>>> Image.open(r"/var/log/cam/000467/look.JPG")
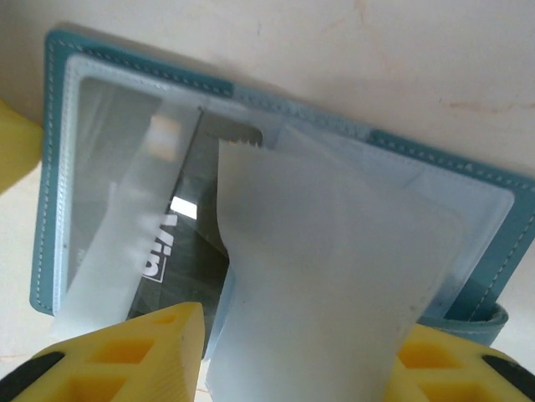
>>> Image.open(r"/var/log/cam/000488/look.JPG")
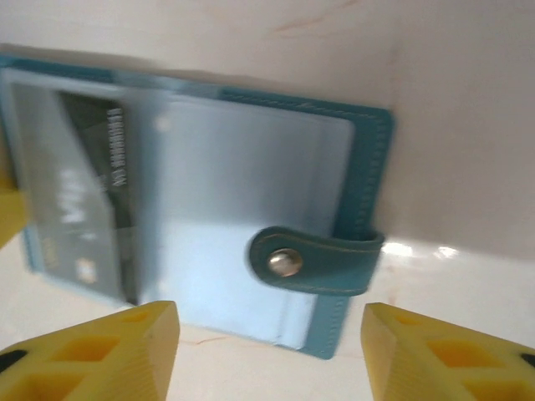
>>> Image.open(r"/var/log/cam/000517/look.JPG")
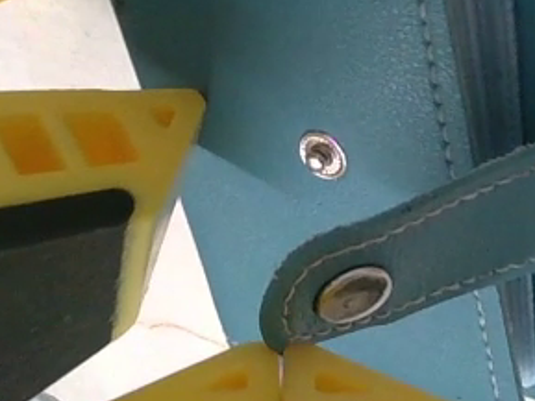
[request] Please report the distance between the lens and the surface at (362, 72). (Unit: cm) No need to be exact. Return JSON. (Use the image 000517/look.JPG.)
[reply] {"result_cm": 10}
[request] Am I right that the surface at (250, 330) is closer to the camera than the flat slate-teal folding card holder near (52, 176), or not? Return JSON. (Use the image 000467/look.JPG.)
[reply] {"result": true}
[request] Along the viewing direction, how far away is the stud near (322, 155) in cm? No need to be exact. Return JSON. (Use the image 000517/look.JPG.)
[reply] {"result_cm": 12}
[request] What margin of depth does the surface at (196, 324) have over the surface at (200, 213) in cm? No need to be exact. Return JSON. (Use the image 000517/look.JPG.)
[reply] {"result_cm": 5}
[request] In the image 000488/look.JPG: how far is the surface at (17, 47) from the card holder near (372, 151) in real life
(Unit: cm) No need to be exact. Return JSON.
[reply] {"result_cm": 14}
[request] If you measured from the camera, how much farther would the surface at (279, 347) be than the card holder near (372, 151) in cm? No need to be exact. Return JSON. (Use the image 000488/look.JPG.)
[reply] {"result_cm": 4}
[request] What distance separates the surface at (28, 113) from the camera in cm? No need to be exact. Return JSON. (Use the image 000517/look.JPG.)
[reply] {"result_cm": 10}
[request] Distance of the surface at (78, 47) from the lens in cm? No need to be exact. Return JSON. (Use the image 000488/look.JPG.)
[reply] {"result_cm": 12}
